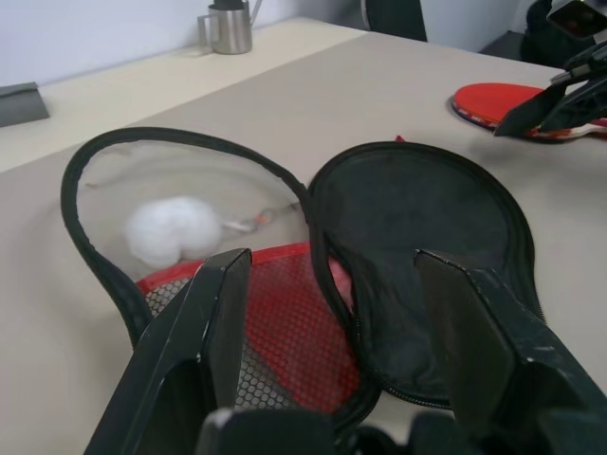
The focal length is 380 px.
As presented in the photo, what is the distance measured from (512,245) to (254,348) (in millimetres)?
192

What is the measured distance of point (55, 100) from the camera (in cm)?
50.8

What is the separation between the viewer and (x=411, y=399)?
0.190 m

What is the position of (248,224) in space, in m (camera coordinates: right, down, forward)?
(-0.043, -0.002, 0.294)

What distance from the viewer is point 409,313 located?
0.228 metres

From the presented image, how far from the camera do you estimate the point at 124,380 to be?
59mm

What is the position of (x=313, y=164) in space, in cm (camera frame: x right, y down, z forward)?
(1.0, -6.0, 36.0)

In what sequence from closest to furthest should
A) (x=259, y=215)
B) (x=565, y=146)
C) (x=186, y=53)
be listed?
(x=259, y=215) < (x=565, y=146) < (x=186, y=53)

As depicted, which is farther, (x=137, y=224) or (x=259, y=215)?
(x=259, y=215)

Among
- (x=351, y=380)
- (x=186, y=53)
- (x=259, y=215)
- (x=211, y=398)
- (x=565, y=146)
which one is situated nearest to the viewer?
(x=211, y=398)

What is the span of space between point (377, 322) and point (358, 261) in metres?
0.048

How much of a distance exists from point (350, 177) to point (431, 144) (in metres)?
0.125

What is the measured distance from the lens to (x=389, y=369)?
0.665 ft

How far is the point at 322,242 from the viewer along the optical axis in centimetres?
26.8

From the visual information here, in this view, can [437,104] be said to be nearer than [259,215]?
No

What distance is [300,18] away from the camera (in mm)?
852

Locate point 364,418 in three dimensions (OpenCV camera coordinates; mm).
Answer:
(30, 94, 185)

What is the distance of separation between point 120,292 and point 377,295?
0.154 meters

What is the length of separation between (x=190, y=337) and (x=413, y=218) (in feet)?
0.830

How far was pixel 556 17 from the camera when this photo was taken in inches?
12.19

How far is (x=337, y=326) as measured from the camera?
0.222m

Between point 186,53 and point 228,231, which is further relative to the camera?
point 186,53

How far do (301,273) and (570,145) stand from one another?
34.5 centimetres
